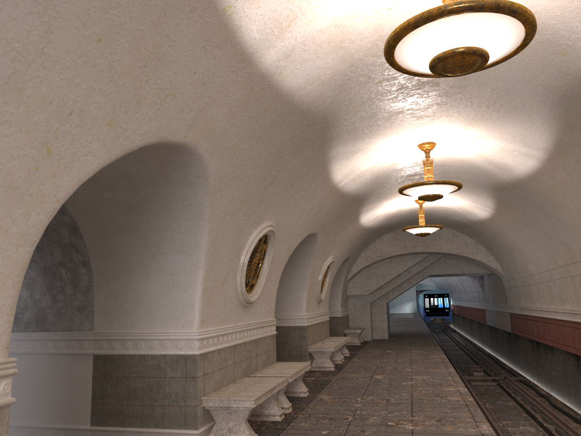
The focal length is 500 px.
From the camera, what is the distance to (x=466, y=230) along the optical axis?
53.0 ft

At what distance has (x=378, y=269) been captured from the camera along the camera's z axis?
1840cm

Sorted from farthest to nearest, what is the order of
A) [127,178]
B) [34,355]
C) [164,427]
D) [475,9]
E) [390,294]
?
[390,294]
[34,355]
[164,427]
[127,178]
[475,9]

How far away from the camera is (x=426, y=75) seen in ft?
12.9

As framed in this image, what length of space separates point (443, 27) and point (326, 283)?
1065cm

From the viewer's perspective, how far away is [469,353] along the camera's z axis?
22.9 m

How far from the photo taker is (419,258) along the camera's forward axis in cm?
1814

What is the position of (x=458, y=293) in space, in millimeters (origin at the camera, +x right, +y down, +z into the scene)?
(11307, 5070, 33933)

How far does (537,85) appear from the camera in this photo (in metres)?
5.59

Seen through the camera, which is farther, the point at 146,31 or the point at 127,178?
the point at 127,178

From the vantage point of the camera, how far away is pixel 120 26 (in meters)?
2.92

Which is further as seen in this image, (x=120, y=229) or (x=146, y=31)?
(x=120, y=229)

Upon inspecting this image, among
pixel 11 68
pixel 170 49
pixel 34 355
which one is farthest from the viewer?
pixel 34 355

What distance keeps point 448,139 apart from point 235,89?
475cm

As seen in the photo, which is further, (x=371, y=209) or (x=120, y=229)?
(x=371, y=209)

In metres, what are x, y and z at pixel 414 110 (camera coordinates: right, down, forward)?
(1.66, -1.44, 6.72)

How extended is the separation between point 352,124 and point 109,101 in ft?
12.9

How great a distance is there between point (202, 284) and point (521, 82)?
4.22 m

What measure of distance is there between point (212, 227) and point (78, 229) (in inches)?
61.3

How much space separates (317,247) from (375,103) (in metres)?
5.19

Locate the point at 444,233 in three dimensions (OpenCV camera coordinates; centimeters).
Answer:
(527, 53, 1720)

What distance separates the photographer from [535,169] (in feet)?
26.5

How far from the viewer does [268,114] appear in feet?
16.6
